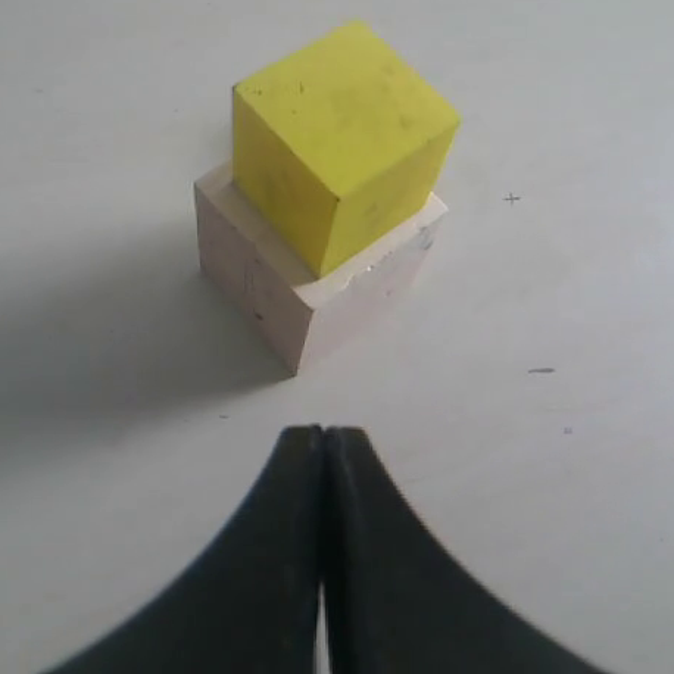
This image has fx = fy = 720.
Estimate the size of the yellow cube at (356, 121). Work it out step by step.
Real span: about 8.0 cm
Edge pixels: (259, 208), (413, 71)
Apparent span = sqrt((413 - 259)^2 + (208 - 71)^2) = 206 px
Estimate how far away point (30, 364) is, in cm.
34.2
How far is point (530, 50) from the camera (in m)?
0.476
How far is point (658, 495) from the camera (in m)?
0.349
